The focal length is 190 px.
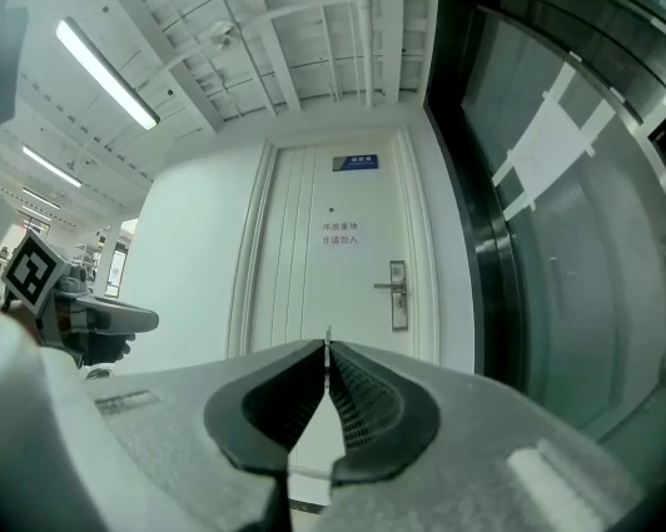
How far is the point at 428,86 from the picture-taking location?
984 mm

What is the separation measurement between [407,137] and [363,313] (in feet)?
3.735

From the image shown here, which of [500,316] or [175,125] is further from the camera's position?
[175,125]

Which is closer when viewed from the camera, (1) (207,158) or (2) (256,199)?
(2) (256,199)

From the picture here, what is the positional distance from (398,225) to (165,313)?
1576 mm

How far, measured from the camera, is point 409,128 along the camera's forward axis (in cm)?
108.1

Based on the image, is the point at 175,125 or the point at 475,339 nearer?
the point at 475,339

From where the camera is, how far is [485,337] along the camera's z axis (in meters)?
0.688

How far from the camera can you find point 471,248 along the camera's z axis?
80.9 centimetres

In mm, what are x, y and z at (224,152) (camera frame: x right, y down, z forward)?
(-927, -953, 1300)

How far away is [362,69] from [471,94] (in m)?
0.858

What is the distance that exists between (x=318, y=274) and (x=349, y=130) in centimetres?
103.3

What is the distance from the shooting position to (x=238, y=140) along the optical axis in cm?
131.0

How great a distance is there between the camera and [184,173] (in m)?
1.337

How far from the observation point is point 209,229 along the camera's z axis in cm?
111.2

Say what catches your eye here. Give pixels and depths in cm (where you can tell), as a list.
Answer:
- thin metal key (327, 333)
- lock (396, 296): 88.6 cm

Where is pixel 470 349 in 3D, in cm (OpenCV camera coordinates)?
(63.4, 40.4, 74.9)

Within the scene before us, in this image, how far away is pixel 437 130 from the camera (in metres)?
0.985
